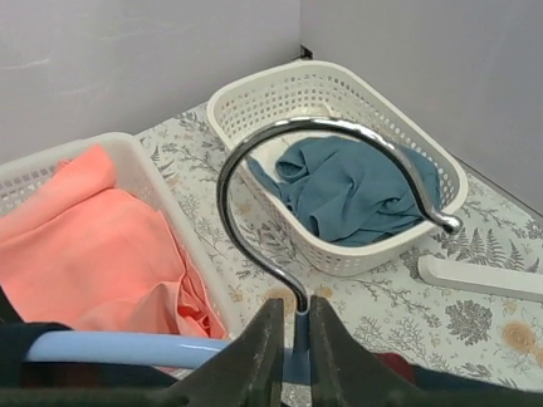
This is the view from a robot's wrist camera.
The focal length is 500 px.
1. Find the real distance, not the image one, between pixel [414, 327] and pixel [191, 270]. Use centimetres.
26.9
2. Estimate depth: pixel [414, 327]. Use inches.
22.4
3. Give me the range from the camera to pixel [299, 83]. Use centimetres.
79.1
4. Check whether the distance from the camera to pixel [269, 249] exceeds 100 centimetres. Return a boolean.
false
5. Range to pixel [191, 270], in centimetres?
51.8
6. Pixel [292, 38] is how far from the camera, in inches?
37.9
